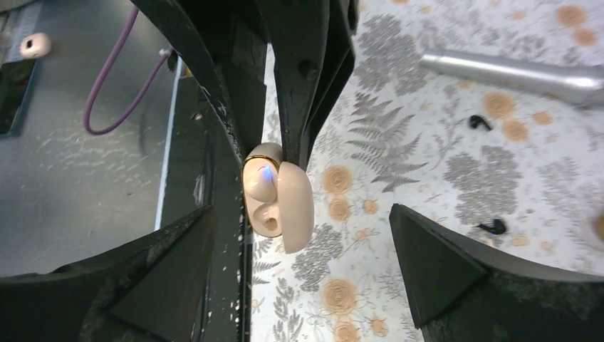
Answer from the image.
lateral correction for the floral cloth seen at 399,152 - 127 millimetres right.
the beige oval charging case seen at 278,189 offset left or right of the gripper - 12 millimetres left.
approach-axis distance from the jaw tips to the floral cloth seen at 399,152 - 205 millimetres.
